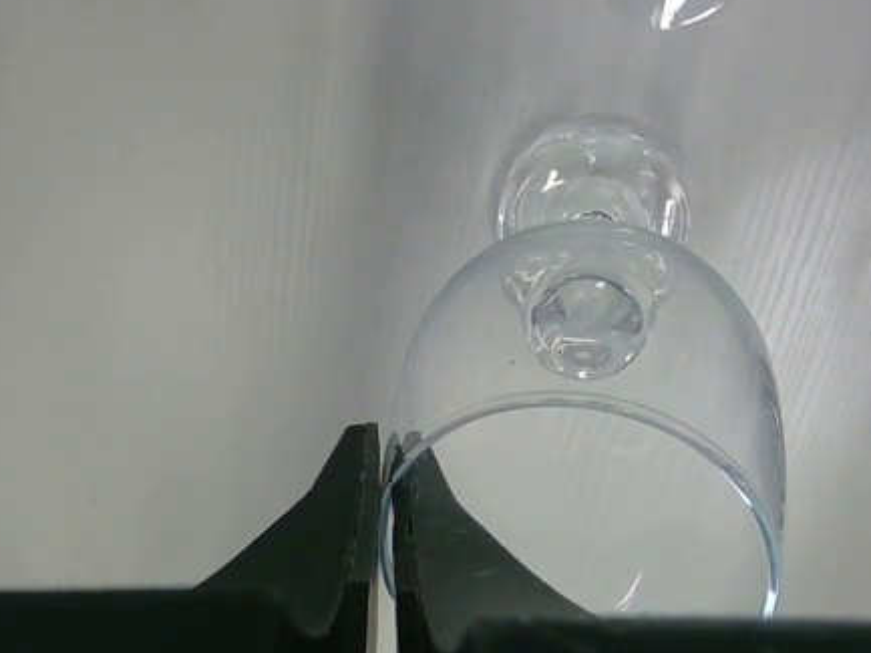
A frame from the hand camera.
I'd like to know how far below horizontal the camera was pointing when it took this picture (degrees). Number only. 71
